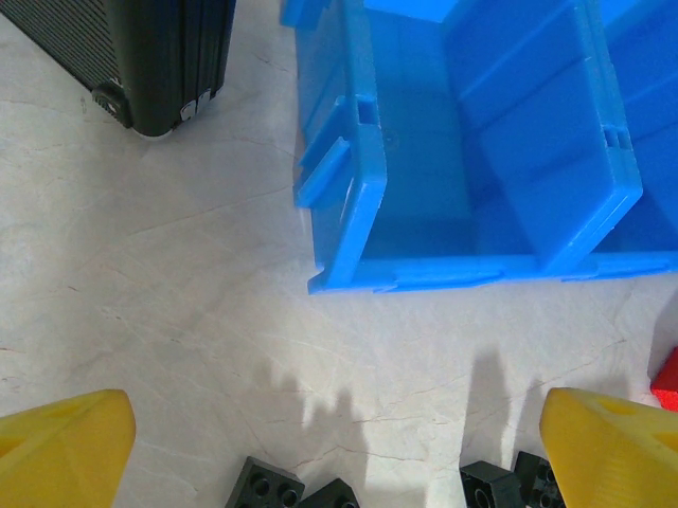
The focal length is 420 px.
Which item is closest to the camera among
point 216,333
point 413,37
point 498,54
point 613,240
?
point 216,333

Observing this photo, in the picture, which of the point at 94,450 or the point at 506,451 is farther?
the point at 506,451

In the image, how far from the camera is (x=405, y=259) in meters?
0.23

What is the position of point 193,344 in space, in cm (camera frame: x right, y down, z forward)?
(-7.9, 5.0, 23.4)

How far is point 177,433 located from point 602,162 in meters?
0.27

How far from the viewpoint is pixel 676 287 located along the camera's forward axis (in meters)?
0.38

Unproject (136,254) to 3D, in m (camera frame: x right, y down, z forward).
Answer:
(-0.111, -0.001, 0.233)

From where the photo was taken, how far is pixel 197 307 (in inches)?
9.39

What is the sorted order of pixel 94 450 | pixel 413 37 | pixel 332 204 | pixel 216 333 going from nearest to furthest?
pixel 94 450, pixel 332 204, pixel 216 333, pixel 413 37

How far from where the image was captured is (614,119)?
22.3cm

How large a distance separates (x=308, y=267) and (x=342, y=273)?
0.06 metres

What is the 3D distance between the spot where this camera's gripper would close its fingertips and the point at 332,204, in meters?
0.14

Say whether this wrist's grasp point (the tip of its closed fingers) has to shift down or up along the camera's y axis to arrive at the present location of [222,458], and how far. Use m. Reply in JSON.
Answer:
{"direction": "down", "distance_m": 0.077}

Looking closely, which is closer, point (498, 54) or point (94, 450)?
point (94, 450)

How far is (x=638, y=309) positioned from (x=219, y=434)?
359mm

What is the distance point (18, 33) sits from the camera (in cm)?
23.5

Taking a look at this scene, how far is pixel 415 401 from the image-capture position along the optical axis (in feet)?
0.89

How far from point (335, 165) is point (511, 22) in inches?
7.11

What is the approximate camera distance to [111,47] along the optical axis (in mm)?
168

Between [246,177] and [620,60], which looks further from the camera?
[620,60]

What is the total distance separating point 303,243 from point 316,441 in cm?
12.0

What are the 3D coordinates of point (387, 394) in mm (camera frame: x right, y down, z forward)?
(35, 89, 267)

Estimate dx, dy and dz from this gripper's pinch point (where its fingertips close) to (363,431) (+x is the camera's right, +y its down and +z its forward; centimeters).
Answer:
(1.8, 7.4, 16.4)

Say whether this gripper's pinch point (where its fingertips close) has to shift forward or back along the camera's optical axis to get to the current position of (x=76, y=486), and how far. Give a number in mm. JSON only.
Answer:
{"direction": "back", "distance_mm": 18}

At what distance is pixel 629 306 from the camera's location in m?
0.36

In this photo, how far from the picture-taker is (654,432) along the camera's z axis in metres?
0.07

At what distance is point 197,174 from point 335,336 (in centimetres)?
13.2
